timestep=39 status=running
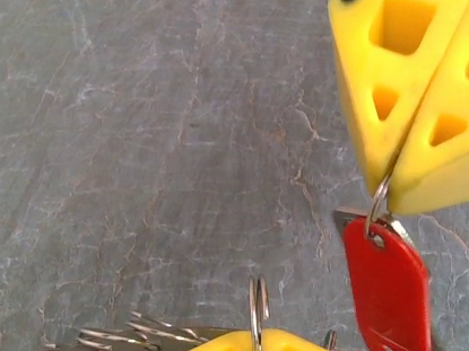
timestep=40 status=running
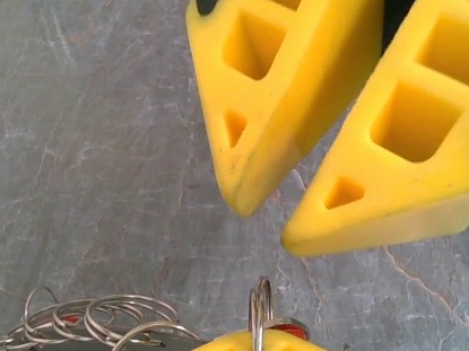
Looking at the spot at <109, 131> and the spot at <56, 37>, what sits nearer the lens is the spot at <109, 131>.
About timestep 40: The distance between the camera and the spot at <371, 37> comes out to 10.1 centimeters.
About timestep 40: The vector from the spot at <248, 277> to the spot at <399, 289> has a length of 10.1 centimeters.
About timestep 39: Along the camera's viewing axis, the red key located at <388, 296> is 9.5 centimeters out.
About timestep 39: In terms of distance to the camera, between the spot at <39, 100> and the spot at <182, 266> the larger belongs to the spot at <39, 100>.
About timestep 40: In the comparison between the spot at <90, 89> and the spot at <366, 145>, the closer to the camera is the spot at <366, 145>.
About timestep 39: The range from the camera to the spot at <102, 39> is 42.5 centimeters.
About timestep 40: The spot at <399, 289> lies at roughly 28.8 centimeters from the camera.
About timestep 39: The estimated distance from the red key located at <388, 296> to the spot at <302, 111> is 25.8 centimeters.
